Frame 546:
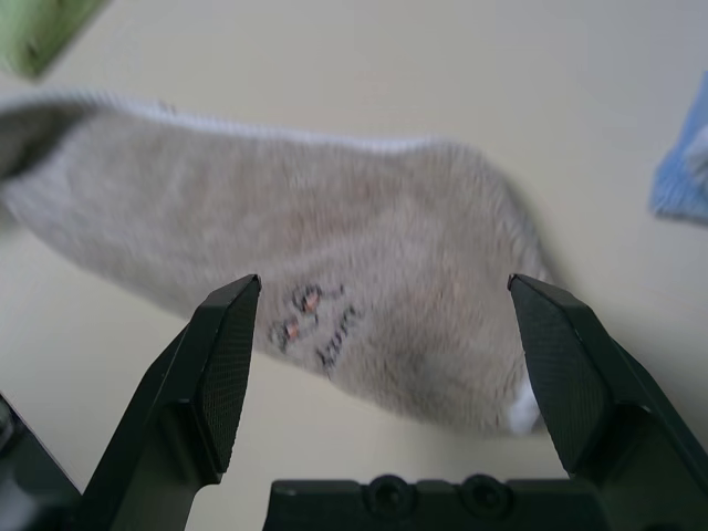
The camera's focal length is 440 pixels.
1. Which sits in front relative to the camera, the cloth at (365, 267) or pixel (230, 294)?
pixel (230, 294)
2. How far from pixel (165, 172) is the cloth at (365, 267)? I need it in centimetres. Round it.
~17 centimetres
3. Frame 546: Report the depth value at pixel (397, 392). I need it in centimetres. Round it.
~20 centimetres
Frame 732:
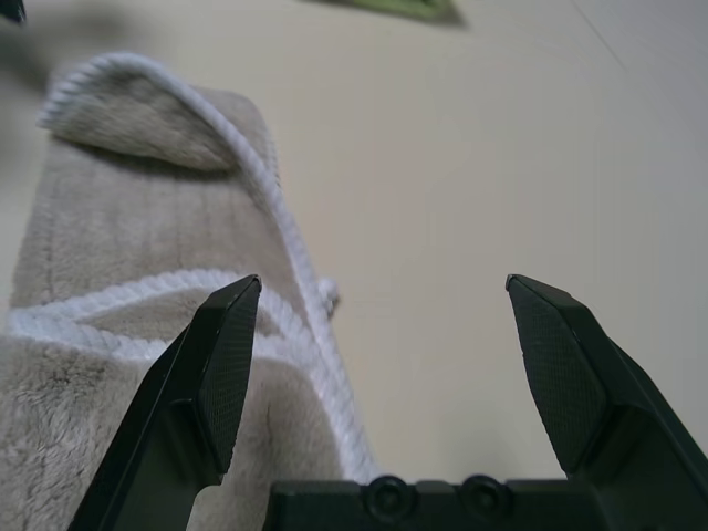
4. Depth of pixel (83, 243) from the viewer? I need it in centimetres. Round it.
~19 centimetres
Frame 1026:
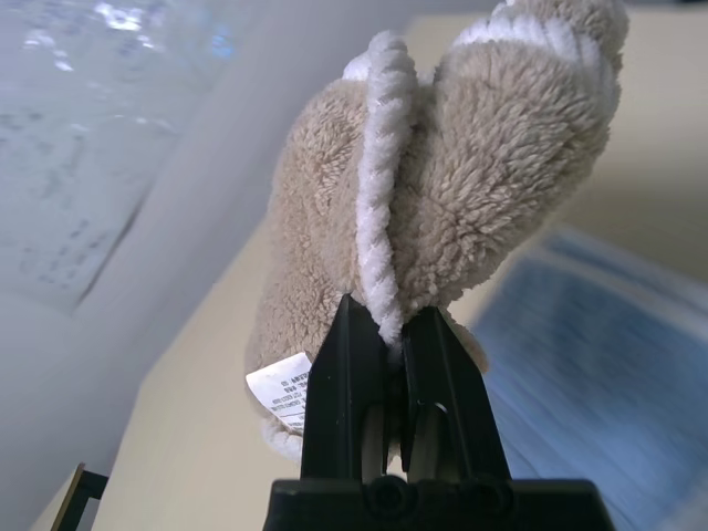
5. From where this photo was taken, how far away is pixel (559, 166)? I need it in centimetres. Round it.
~11 centimetres
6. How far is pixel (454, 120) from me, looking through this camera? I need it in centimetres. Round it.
~11 centimetres
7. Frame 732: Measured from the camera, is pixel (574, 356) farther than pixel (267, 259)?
no
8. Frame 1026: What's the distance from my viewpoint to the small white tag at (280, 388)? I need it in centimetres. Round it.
~13 centimetres
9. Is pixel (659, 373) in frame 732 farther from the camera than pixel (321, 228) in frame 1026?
yes
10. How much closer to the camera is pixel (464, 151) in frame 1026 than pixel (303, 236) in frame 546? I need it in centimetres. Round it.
14 centimetres
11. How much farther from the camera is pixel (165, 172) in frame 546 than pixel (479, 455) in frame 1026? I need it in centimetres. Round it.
23 centimetres
